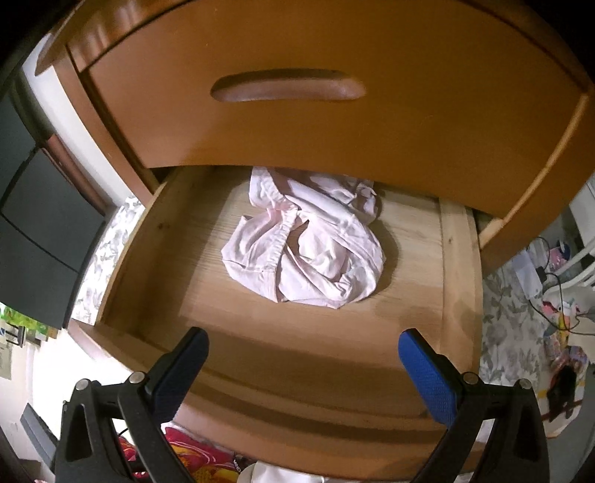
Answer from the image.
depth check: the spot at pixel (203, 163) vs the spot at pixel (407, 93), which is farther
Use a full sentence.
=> Between the spot at pixel (203, 163) and the spot at pixel (407, 93), the greater distance from the camera belongs to the spot at pixel (203, 163).
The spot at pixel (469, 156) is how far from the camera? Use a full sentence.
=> In camera coordinates, the spot at pixel (469, 156) has a depth of 110 mm.
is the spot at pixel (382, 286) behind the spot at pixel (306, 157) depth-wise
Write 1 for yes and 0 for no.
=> 1
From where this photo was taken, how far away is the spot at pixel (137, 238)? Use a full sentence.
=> Along the camera's viewing axis, the spot at pixel (137, 238) is 207 mm out.
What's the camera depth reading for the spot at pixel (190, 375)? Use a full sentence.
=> Looking through the camera, the spot at pixel (190, 375) is about 83 mm away.
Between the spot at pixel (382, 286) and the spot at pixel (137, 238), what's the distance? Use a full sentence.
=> A string stretched from the spot at pixel (382, 286) to the spot at pixel (137, 238) would measure 275 mm.
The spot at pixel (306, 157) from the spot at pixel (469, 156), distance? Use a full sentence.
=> The 3D distance between the spot at pixel (306, 157) and the spot at pixel (469, 156) comes to 118 mm.
